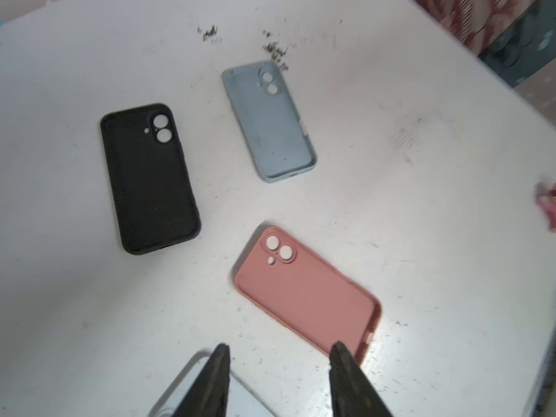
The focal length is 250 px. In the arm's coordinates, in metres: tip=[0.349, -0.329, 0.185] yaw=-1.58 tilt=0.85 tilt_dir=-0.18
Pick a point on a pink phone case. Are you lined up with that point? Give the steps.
Pink phone case: at (303, 292)
Spot straight below the gripper: (245, 332)
Offset right in the image ≈ 0.059 m
Offset up in the image ≈ 0.035 m
Image right, in the arm's axes = (cos(yaw), sin(yaw)) = (cos(-1.58), sin(-1.58)) = (-0.009, -1.000)
Image up, in the arm's axes = (-sin(yaw), cos(yaw)) = (1.000, -0.009)
Move = offset right × image right + offset up × image up = 0.059 × (-0.009, -1.000) + 0.035 × (1.000, -0.009) = (0.034, -0.059) m
Target = tip + move = (0.349, -0.329) + (0.034, -0.059) = (0.383, -0.388) m
Distance to move = √(0.034² + (-0.059)²) = 0.068 m
Lined up (within 0.02 m)? 0.068 ≥ 0.02, so no
